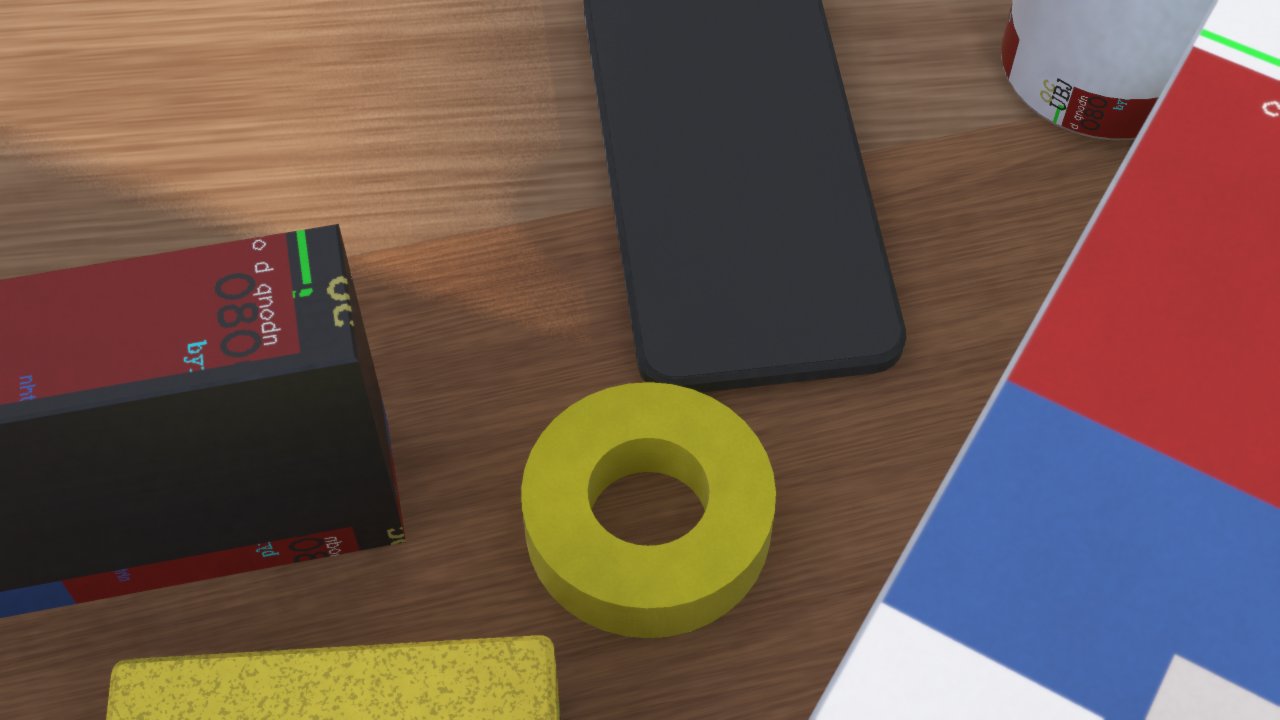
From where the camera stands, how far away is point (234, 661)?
1.306 feet

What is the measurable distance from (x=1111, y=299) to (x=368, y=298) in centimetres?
30.2

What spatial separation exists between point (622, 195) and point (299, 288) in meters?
0.145

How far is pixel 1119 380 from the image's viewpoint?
0.746 ft

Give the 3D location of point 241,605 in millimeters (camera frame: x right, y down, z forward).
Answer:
(-105, 65, 447)

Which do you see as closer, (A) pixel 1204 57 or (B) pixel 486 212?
(A) pixel 1204 57

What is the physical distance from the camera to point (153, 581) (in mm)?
444

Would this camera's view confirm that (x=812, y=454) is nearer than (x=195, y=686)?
No

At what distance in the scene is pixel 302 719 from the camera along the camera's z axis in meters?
0.390

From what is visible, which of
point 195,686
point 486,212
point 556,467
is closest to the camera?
point 195,686

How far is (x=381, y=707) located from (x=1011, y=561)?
216mm

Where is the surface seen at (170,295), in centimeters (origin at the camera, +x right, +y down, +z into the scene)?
(-10.8, -1.5, 38.7)

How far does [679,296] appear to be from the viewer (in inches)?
19.28

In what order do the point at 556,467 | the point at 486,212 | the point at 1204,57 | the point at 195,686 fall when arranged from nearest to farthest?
1. the point at 1204,57
2. the point at 195,686
3. the point at 556,467
4. the point at 486,212

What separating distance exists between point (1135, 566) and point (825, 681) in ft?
0.756

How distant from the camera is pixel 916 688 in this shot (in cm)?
20.4

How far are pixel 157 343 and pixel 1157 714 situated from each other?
251mm

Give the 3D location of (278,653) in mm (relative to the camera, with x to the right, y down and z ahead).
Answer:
(-85, 69, 400)

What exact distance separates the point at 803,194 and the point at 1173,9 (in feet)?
0.385

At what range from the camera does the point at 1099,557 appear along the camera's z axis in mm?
213

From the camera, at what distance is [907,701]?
0.666 feet

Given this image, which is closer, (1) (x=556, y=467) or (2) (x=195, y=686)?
(2) (x=195, y=686)

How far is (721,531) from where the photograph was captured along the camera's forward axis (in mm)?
437
